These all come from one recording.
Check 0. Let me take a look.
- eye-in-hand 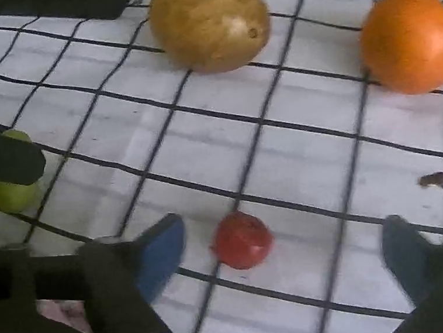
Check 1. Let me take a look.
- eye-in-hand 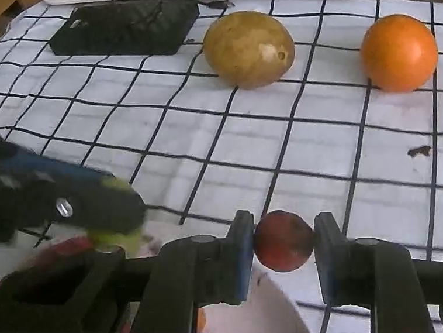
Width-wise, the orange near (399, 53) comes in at 5.1 cm.
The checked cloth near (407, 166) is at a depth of 25.2 cm.
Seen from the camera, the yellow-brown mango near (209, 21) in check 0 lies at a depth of 20.1 cm.
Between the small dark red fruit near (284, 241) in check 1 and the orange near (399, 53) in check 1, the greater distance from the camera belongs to the orange.
